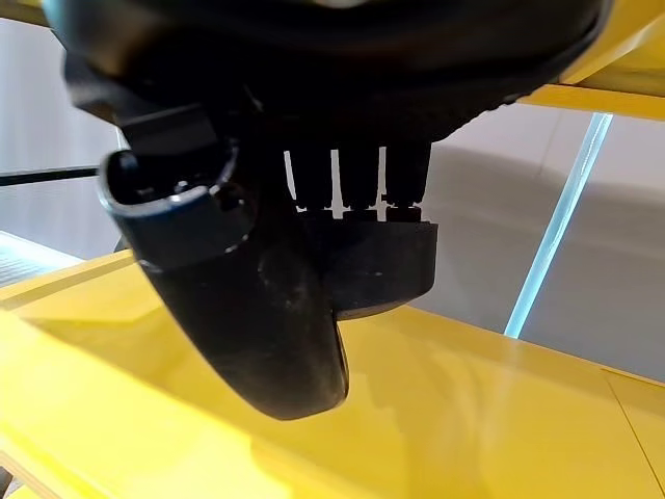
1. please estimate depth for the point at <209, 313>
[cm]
The point at <209, 313> sits about 6.4 cm away.
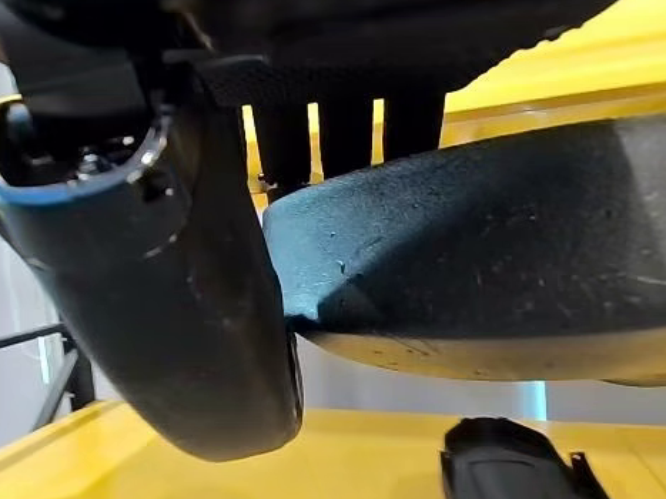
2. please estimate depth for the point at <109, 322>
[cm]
The point at <109, 322> sits about 5.9 cm away.
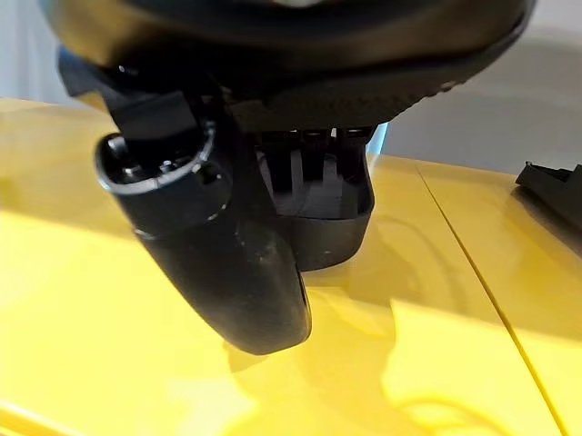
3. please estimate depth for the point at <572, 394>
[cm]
The point at <572, 394> sits about 12.5 cm away.
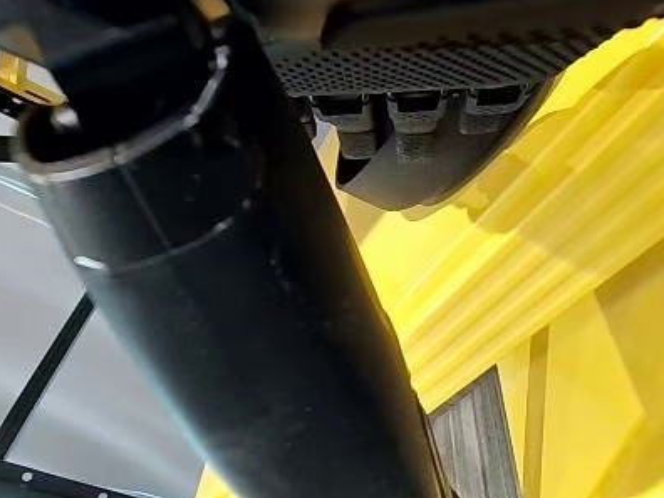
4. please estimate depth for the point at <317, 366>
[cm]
The point at <317, 366> sits about 6.4 cm away.
